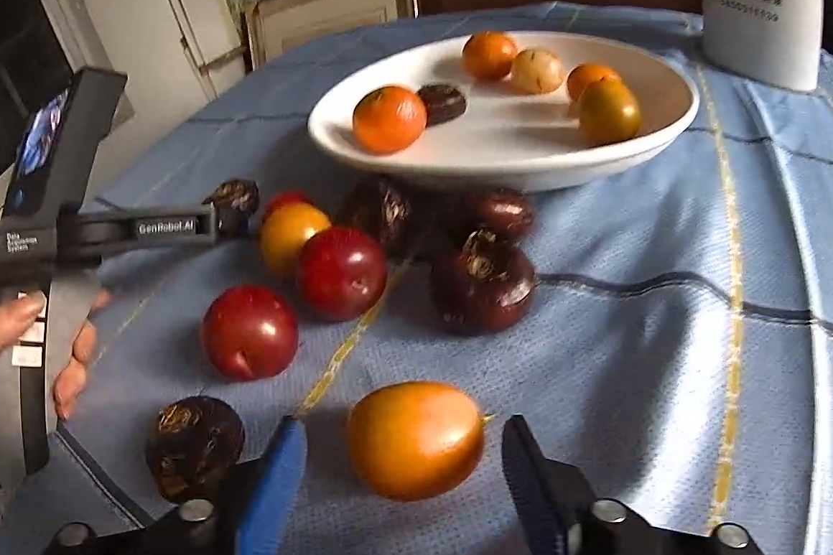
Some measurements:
Operator: First claim: the oval orange fruit at pixel 416,441 is nearer the camera than the pale round fruit at pixel 539,72. Second claim: the pale round fruit at pixel 539,72 is nearer the camera than the oval orange fruit at pixel 416,441. Which is false, the second claim or the first claim?
Options: the first claim | the second claim
Robot: the second claim
Operator: Would the pale round fruit at pixel 539,72 lead if the pale round fruit at pixel 539,72 and the oval orange fruit at pixel 416,441 got reeled in toward the camera together?
Options: no | yes
Robot: no
